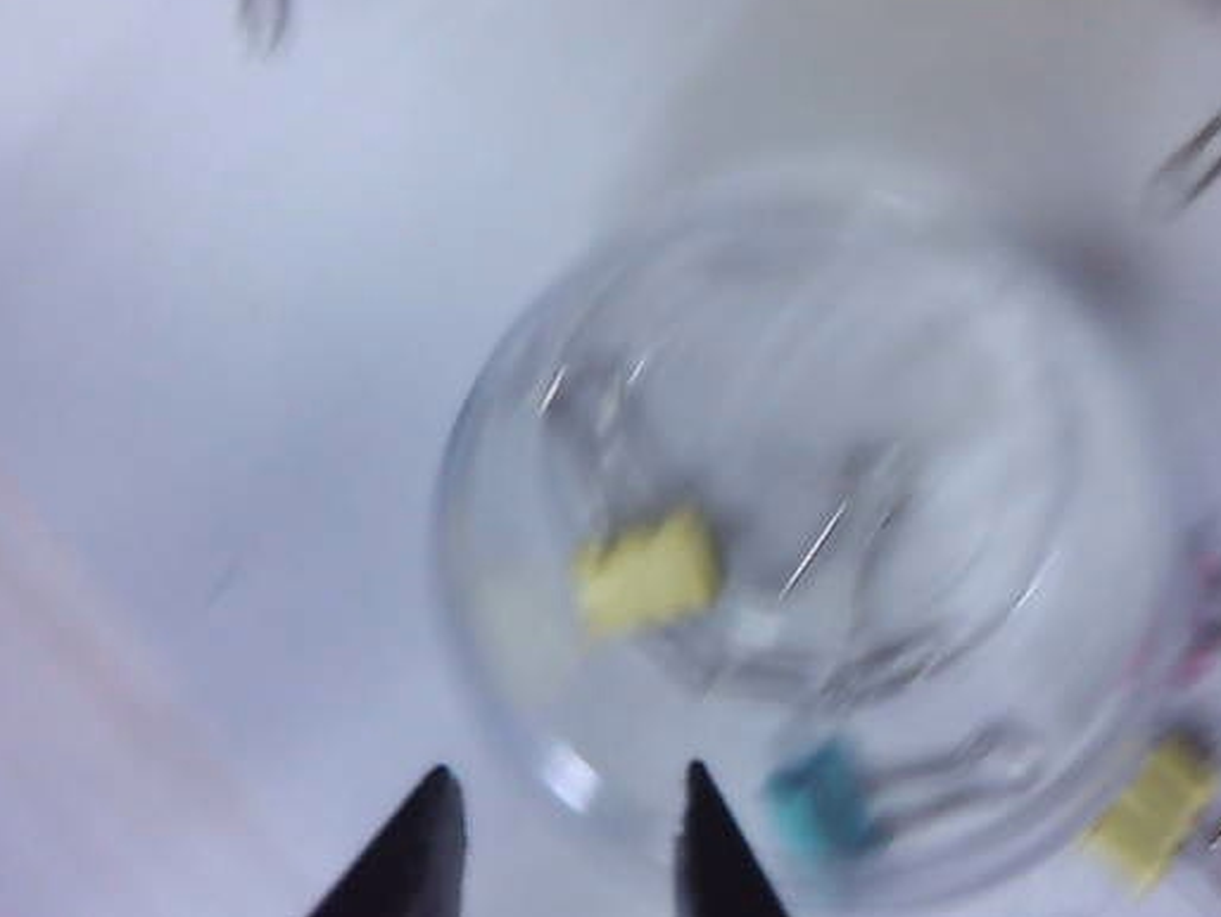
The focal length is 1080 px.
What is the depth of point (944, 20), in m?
0.191
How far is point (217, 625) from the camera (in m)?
0.219
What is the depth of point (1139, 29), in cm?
18.8
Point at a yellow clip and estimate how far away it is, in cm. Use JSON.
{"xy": [1143, 830], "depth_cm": 19.6}
